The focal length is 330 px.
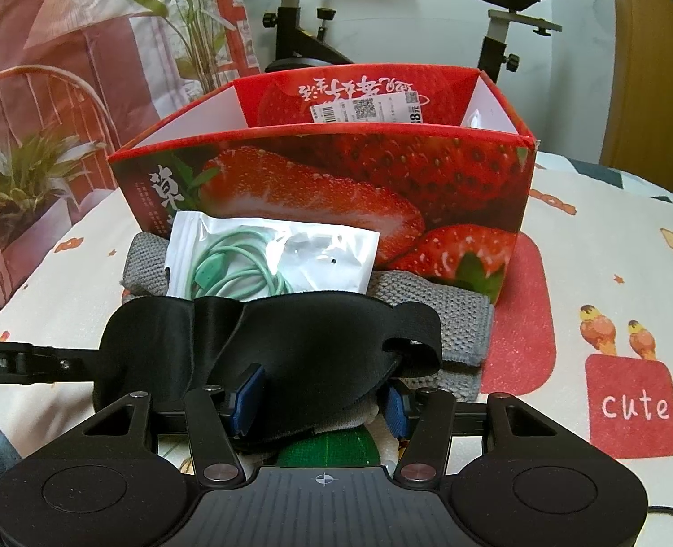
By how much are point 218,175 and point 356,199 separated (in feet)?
0.30

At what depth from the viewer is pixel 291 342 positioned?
0.470 feet

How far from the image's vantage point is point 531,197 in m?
0.32

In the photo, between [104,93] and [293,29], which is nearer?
[104,93]

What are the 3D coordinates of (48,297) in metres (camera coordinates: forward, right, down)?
(0.302, -0.357, 0.023)

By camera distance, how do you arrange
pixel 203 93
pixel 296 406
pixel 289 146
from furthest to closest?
pixel 203 93 → pixel 289 146 → pixel 296 406

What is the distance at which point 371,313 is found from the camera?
13.9 centimetres

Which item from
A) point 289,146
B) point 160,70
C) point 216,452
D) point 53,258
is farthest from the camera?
point 160,70

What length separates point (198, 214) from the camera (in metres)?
0.23

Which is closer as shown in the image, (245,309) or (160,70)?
(245,309)

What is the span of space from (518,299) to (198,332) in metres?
0.22

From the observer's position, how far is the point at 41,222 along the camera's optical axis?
0.36 metres

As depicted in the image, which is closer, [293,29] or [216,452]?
[216,452]

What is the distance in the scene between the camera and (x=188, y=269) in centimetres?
22.3

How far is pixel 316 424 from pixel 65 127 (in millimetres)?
569

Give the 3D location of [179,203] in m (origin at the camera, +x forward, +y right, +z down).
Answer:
(0.232, -0.118, -0.055)

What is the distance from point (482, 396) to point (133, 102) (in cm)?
68.1

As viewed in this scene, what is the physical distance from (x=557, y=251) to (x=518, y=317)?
9.9 centimetres

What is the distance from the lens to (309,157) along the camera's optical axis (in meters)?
0.18

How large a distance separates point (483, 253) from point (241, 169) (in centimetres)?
15.9

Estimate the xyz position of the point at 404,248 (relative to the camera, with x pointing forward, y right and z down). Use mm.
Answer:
(208, 43, -16)

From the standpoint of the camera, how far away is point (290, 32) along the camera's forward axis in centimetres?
79.4

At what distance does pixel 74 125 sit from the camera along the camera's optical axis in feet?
1.24
